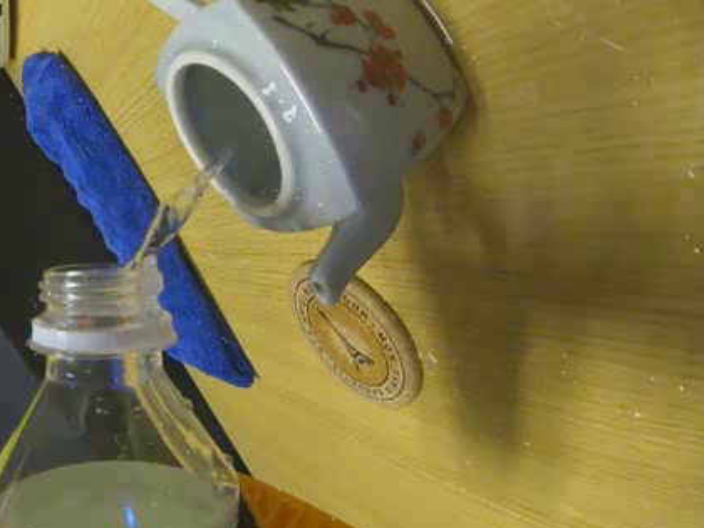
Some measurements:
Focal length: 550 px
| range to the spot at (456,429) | 24 centimeters. |
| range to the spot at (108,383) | 9 centimeters. |
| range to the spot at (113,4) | 22 centimeters. |
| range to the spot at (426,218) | 18 centimeters. |
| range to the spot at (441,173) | 16 centimeters. |
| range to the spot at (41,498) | 8 centimeters. |
